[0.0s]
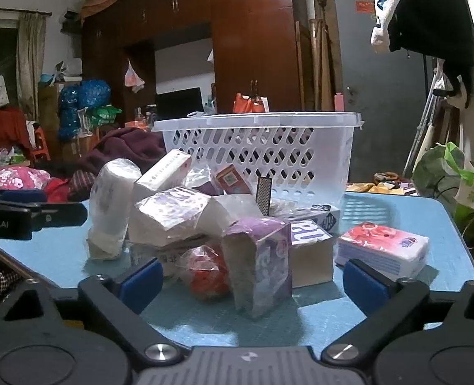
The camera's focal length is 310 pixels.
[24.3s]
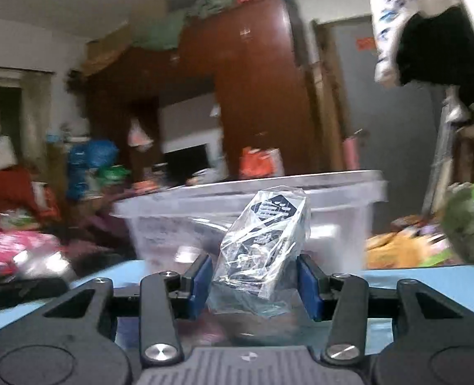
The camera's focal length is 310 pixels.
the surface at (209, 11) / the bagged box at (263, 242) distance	3.006 m.
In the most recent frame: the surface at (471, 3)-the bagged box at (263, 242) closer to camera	The bagged box at (263, 242).
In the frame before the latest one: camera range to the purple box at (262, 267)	0.188 m.
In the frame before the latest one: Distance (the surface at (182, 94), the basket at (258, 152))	3.036 m.
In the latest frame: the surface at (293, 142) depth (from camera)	2.424 m.
